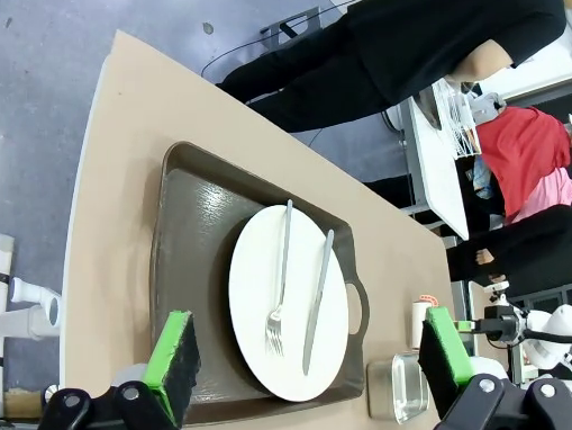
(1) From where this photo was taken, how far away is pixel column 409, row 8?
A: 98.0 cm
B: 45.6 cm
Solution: A
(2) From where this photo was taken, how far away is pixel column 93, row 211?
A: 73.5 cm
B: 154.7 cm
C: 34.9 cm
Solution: C
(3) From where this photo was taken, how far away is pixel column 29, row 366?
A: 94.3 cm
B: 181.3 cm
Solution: A
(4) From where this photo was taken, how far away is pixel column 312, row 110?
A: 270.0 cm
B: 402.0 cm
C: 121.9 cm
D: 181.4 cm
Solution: C
